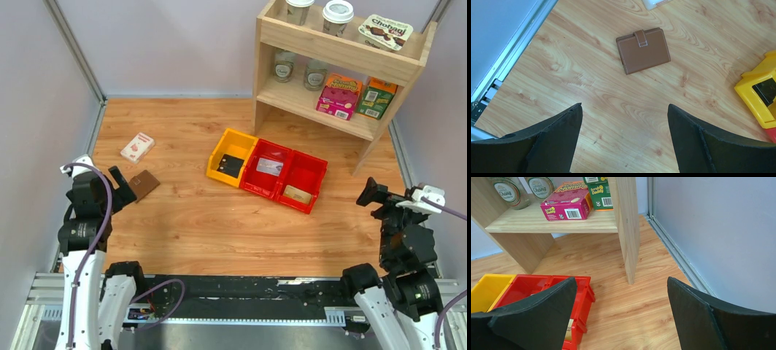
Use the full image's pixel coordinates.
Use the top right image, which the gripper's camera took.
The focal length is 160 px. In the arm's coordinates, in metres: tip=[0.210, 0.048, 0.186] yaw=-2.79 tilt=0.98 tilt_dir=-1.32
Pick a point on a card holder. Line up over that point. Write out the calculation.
Card holder: at (643, 50)
Going straight down, the gripper lands at: (612, 103)
Error right in the image ≈ 0.062 m
Error up in the image ≈ 0.110 m
Image right, in the arm's axes = (cos(yaw), sin(yaw)) = (cos(-2.79), sin(-2.79)) = (-0.939, -0.344)
Image up, in the arm's axes = (-sin(yaw), cos(yaw)) = (0.344, -0.939)
Move = error right × image right + error up × image up = 0.062 × (-0.939, -0.344) + 0.110 × (0.344, -0.939) = (-0.020, -0.125) m
Goal = tip + move = (0.210, 0.048) + (-0.020, -0.125) = (0.190, -0.077) m
Length of the move = √((-0.020)² + (-0.125)²) = 0.127 m
Lined up to begin with (within 0.02 m)? 0.127 ≥ 0.02, so no
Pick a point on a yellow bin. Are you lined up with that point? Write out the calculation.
Yellow bin: at (758, 77)
Going straight down, the gripper lands at: (612, 103)
Error right in the image ≈ 0.297 m
Error up in the image ≈ 0.055 m
Image right, in the arm's axes = (cos(yaw), sin(yaw)) = (cos(-2.79), sin(-2.79)) = (-0.939, -0.344)
Image up, in the arm's axes = (-sin(yaw), cos(yaw)) = (0.344, -0.939)
Move = error right × image right + error up × image up = 0.297 × (-0.939, -0.344) + 0.055 × (0.344, -0.939) = (-0.260, -0.154) m
Goal = tip + move = (0.210, 0.048) + (-0.260, -0.154) = (-0.050, -0.106) m
Length of the move = √((-0.260)² + (-0.154)²) = 0.302 m
Lined up (within 0.02 m)? 0.302 ≥ 0.02, so no
